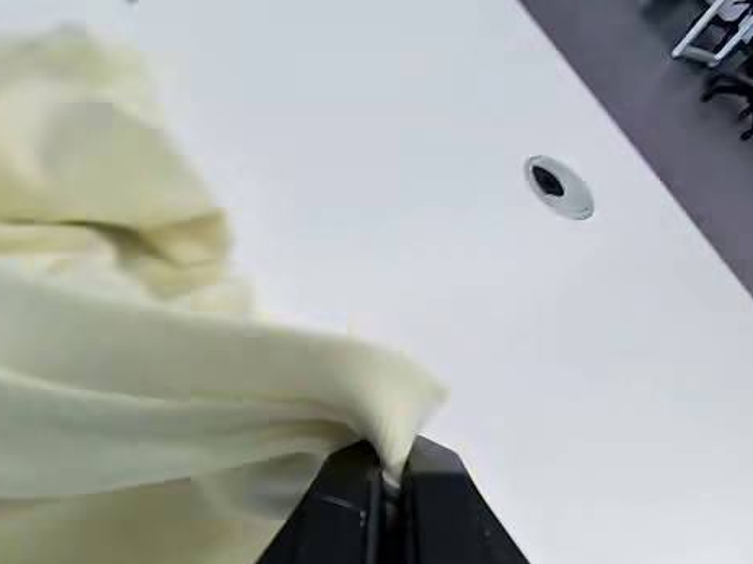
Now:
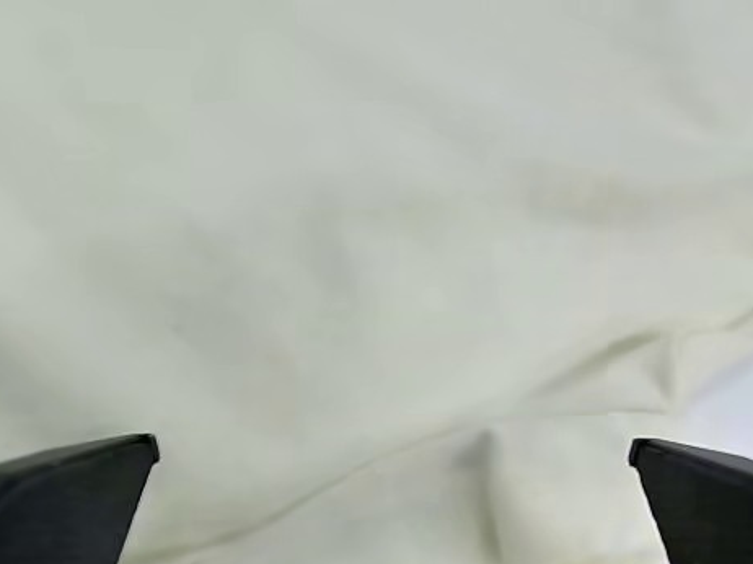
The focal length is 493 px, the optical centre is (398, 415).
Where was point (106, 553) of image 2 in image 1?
on the gripper
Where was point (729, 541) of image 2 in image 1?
on the gripper
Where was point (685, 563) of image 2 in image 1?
on the gripper
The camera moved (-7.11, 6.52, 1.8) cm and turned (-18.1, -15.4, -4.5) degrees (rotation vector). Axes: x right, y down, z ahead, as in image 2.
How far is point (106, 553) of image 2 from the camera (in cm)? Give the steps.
Same point in image 1: it moves with the camera, so can't triangulate
Estimated depth ~ 8.3 cm
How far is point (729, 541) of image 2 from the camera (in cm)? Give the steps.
Same point in image 1: it moves with the camera, so can't triangulate
Estimated depth ~ 7.1 cm
